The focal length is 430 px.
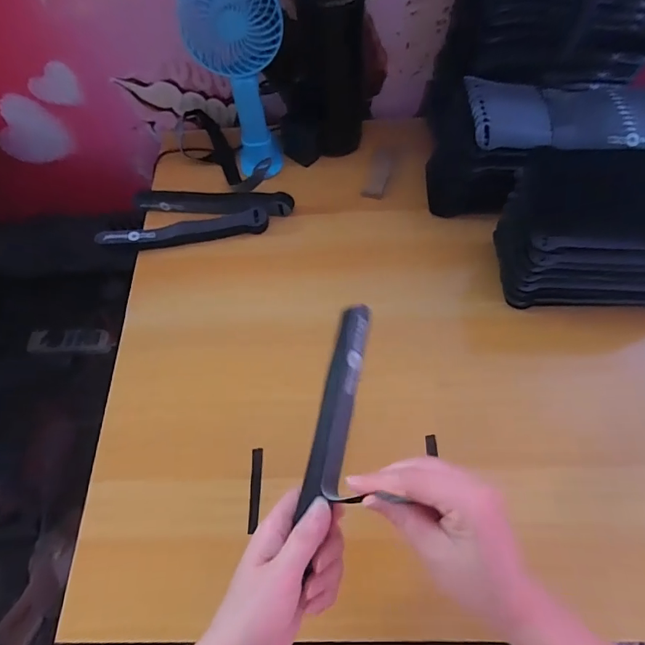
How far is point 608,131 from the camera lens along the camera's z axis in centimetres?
46.0

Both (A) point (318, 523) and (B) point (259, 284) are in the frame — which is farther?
(B) point (259, 284)

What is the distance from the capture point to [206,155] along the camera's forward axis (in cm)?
61.4

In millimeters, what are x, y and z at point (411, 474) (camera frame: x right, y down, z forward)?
(56, 96, 273)

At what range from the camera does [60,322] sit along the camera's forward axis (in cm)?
101.9

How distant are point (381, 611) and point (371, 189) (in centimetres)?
46.8

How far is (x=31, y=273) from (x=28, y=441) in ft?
1.31

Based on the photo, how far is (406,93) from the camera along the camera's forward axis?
63.9cm

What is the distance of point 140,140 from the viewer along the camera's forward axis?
0.67 metres

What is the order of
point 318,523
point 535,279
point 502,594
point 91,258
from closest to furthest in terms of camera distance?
point 502,594
point 318,523
point 535,279
point 91,258

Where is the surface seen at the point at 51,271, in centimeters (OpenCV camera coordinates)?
(-64.0, -12.1, 102.1)

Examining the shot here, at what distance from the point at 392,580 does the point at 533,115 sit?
0.47m

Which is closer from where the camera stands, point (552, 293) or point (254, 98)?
point (552, 293)

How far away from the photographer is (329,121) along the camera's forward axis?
1.869ft

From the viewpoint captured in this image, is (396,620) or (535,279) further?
(535,279)

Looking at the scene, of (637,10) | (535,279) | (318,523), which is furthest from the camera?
(637,10)

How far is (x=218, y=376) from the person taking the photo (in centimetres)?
47.0

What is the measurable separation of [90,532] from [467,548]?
0.32 m

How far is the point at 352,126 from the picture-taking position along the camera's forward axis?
59.3 centimetres

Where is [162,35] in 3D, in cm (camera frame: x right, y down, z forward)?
(-20.3, -36.5, 55.5)

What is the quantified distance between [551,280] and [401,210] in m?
0.21

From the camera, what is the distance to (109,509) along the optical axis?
1.292ft

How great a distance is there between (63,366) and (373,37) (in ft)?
2.94
